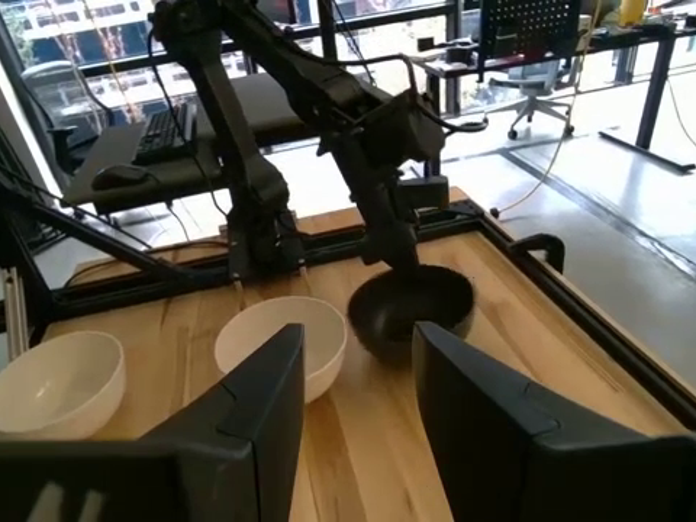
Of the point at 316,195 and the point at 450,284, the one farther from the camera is the point at 316,195.
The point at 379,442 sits 49.0 centimeters from the camera.
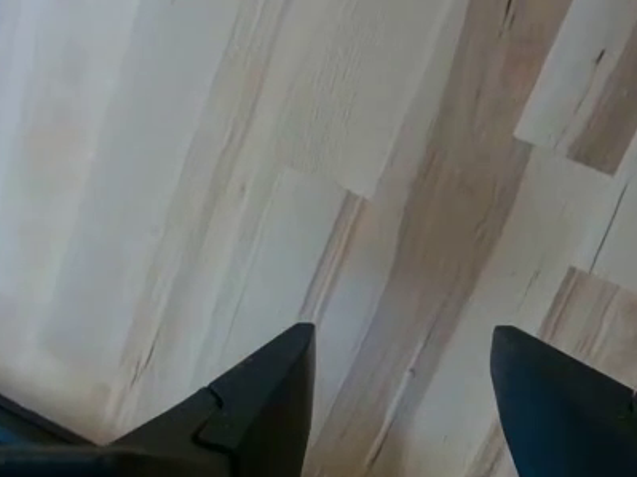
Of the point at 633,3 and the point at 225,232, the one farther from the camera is the point at 225,232.
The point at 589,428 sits 6.2 centimeters from the camera.
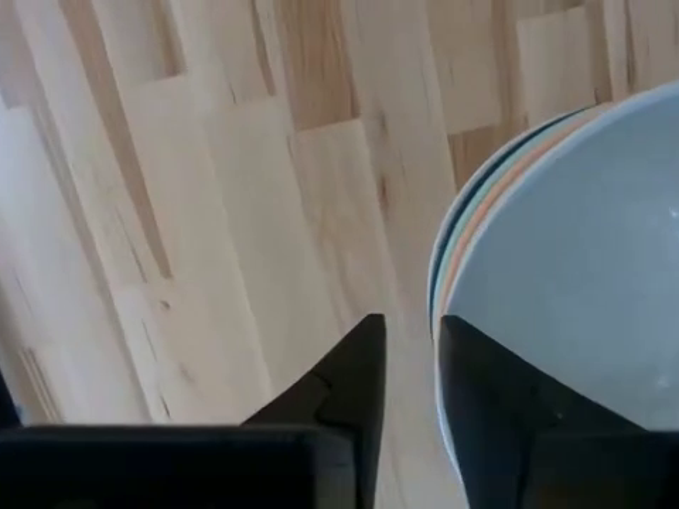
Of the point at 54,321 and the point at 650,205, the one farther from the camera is the point at 54,321.
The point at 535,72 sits 23.5 centimeters from the camera.
